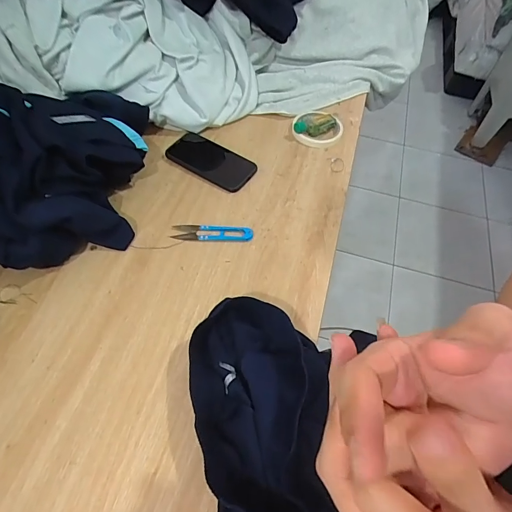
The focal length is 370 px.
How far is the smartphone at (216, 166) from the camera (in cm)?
64.7
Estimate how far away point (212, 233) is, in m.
0.558
